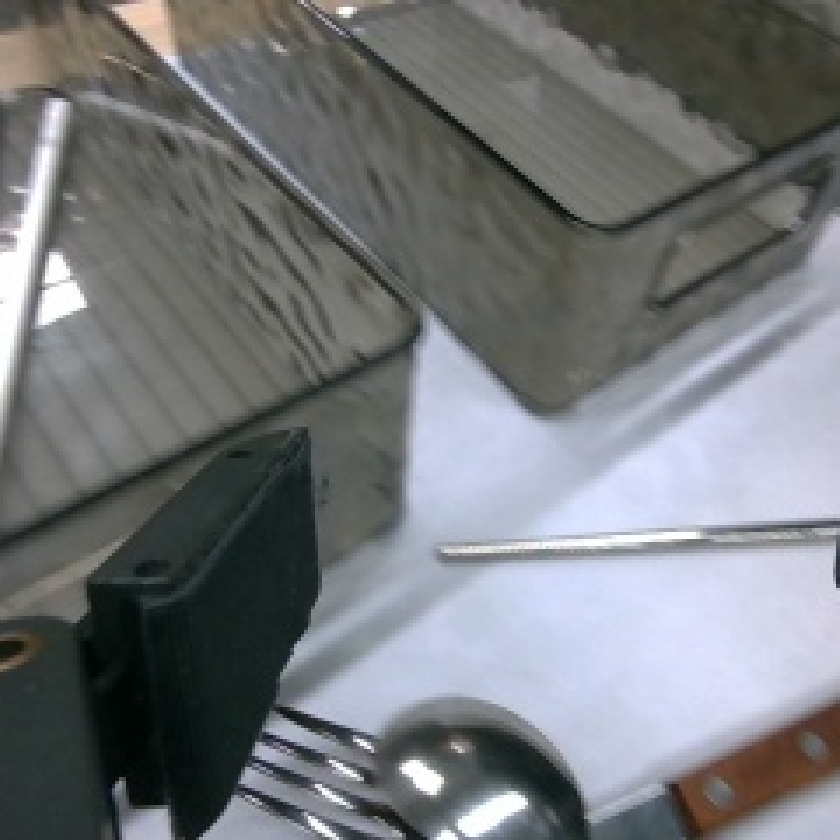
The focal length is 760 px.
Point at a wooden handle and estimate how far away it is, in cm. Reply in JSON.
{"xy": [796, 757], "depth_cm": 17.7}
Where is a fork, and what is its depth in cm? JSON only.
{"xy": [316, 768], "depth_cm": 16.9}
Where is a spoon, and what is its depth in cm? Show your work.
Location: (477, 782)
Endpoints: (379, 768), (565, 768)
Span in pixels = 565 − 379 = 186 px
True span ≈ 4.1 cm
Depth = focal length × true span / span in pixels = 760 × 4.1 / 186 = 16.8 cm
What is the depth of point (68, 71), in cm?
28.1
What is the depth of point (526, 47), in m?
0.378
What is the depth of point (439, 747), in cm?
16.9
